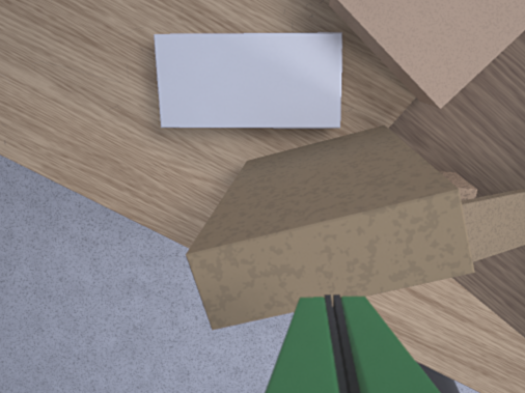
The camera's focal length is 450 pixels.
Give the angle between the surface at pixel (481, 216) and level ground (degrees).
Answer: 37
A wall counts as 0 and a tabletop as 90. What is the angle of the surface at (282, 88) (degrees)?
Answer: 90
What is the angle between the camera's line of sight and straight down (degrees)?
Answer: 18
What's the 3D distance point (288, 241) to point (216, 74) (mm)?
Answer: 177
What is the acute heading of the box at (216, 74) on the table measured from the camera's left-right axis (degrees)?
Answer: 1
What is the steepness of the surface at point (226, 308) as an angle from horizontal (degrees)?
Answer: 0
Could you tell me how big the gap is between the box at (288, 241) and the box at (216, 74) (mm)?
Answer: 10
